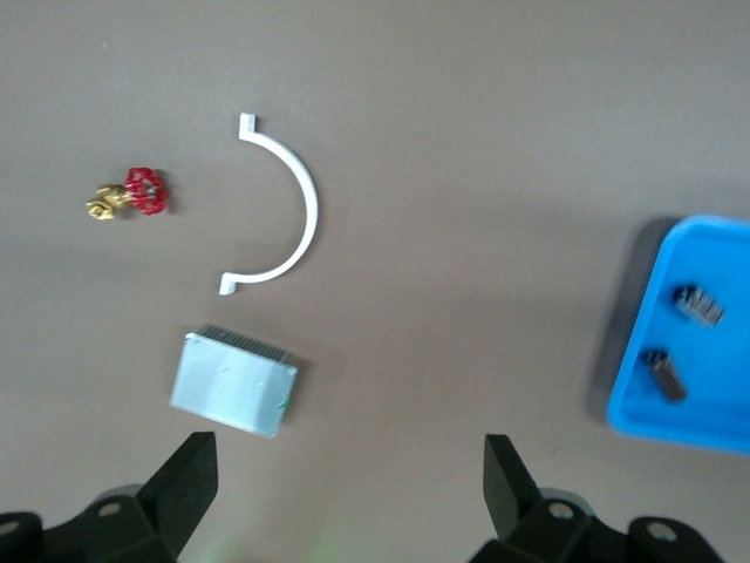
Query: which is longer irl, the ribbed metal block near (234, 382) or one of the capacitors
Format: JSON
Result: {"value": "ribbed metal block"}
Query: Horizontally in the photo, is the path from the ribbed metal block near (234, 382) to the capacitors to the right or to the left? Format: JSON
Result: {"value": "right"}
